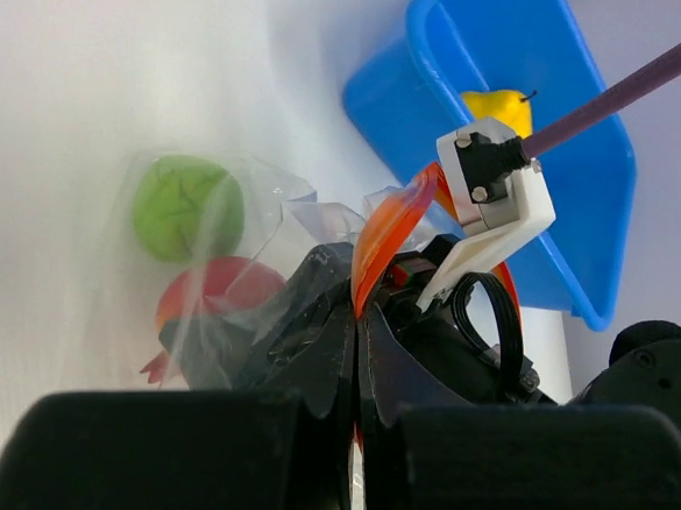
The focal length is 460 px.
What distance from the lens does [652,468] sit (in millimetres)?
30

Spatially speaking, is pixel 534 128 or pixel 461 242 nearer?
pixel 461 242

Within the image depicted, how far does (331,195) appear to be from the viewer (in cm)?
41.4

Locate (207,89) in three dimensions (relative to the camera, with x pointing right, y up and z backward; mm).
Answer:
(-101, 126, -348)

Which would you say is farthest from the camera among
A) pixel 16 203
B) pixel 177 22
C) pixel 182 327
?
pixel 177 22

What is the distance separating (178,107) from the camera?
0.331 m

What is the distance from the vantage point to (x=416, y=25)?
32.3 centimetres

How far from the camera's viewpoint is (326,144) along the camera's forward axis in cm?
41.8

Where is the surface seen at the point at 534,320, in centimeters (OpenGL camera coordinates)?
(27.3, -9.2, -62.8)

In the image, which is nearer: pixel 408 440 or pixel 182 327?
pixel 408 440

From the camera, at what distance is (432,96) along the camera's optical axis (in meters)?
0.352

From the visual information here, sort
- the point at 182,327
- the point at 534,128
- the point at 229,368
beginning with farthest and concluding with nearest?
the point at 534,128 > the point at 182,327 > the point at 229,368

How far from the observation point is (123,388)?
0.931 ft

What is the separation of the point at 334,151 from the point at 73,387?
0.277 meters

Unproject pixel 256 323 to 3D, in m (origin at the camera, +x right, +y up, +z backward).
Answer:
(-0.032, -0.026, -0.174)

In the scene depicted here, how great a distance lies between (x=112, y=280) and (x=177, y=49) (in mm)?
175

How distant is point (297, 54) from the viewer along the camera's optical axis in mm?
410

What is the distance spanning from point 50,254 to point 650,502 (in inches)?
12.02

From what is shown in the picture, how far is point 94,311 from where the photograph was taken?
278mm

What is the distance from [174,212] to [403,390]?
265 mm

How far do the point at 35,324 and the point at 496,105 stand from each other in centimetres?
45.7

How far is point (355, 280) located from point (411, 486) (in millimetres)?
108

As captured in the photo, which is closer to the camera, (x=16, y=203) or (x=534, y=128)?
(x=16, y=203)
